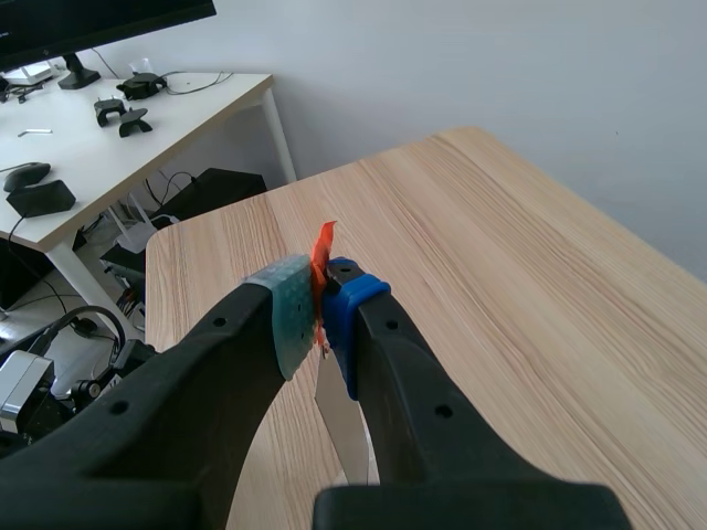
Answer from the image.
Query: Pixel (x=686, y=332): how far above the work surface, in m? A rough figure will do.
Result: 0.00 m.
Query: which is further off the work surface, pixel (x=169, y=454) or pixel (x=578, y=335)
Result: Pixel (x=169, y=454).
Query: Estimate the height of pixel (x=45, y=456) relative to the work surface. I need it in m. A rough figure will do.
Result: 0.34 m.
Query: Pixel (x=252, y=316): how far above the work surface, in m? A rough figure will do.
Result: 0.32 m.
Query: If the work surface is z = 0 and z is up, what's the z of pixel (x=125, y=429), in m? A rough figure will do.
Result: 0.34 m.
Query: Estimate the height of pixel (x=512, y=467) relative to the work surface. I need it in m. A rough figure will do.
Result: 0.33 m.
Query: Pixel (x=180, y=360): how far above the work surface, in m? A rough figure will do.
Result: 0.33 m.
